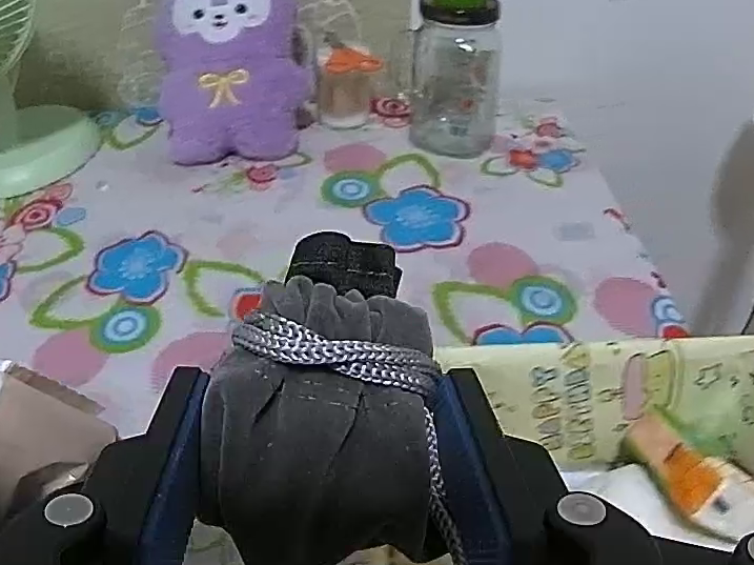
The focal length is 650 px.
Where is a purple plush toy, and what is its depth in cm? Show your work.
Pixel: (231, 92)
Edges: (160, 52), (292, 44)
Apparent size = sqrt((292 - 160)^2 + (52 - 44)^2) = 132 px
Real size ≈ 12.4 cm
Distance = focal length * real size / apparent size = 650 * 12.4 / 132 = 61.1 cm
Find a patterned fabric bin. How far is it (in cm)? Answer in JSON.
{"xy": [734, 396], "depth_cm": 26.0}
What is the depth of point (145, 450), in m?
0.09
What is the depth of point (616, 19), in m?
0.65
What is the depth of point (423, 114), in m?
0.58
